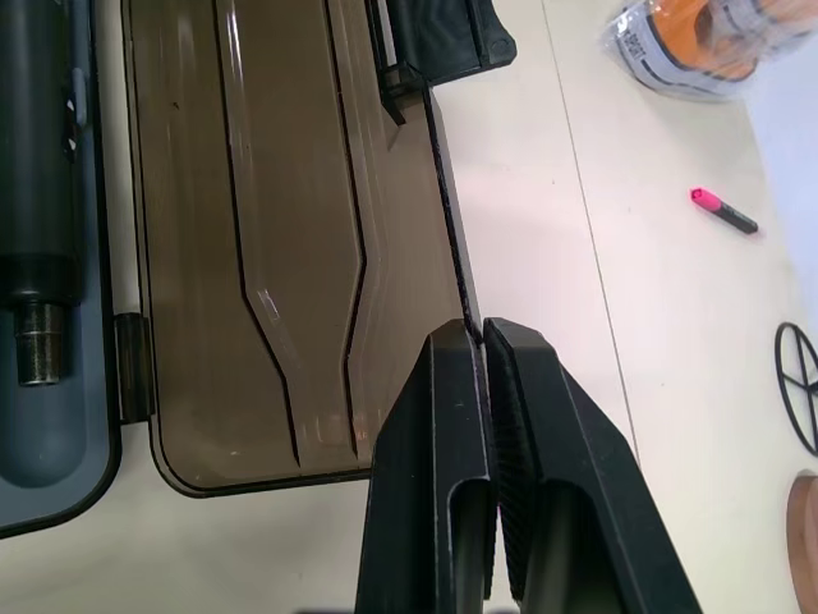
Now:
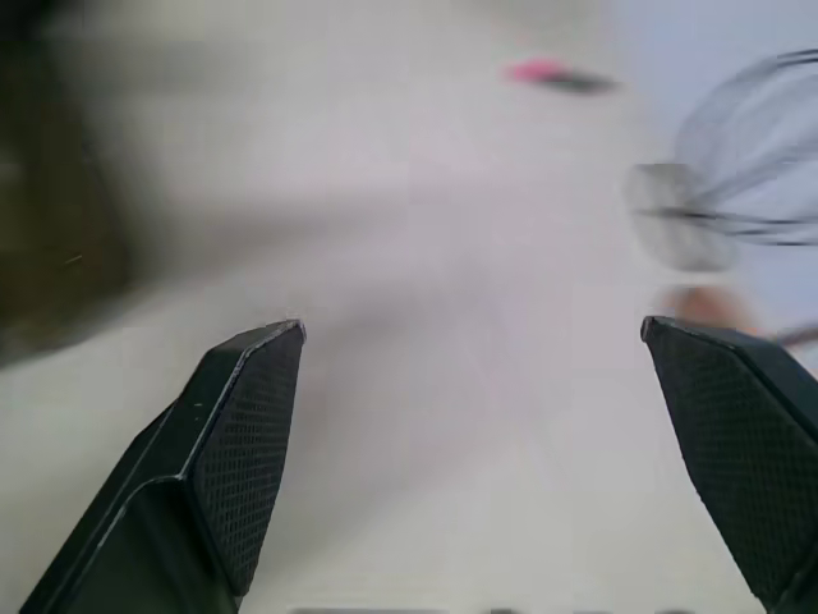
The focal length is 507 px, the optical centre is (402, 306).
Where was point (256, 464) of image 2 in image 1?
on the gripper
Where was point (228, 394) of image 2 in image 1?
on the gripper
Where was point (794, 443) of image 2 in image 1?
on the gripper
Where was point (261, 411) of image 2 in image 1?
on the gripper
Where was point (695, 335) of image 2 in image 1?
on the gripper
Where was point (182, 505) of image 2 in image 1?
on the gripper
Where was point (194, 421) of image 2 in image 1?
on the gripper
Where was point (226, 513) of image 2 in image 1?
on the gripper
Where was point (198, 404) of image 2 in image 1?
on the gripper
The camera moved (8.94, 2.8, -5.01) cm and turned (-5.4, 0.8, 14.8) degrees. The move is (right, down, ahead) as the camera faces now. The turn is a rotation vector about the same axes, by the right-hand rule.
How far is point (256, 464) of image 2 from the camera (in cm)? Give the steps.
Same point in image 1: it moves with the camera, so can't triangulate
Depth ≈ 7.6 cm
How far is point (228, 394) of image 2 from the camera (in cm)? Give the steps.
Same point in image 1: it moves with the camera, so can't triangulate
Depth ≈ 6.8 cm
